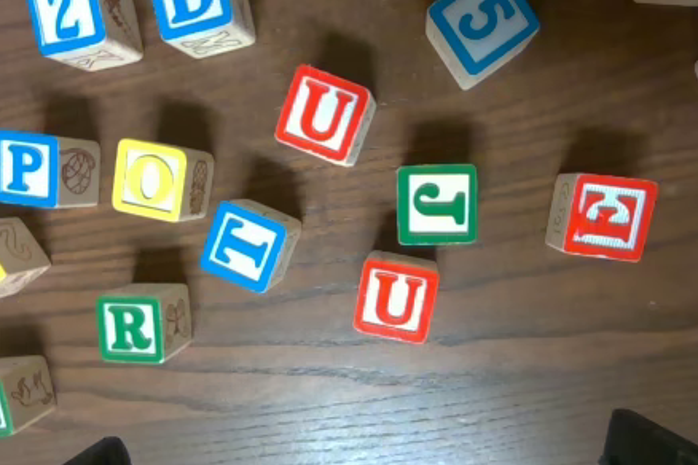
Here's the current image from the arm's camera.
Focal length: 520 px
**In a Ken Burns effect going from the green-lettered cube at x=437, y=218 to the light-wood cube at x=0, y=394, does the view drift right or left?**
Left

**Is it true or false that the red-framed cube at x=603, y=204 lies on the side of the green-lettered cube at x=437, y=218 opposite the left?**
True

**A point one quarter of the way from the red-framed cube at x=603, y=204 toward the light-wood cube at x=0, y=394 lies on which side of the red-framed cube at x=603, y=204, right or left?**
Left

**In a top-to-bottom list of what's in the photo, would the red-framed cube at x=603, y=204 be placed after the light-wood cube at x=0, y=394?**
No

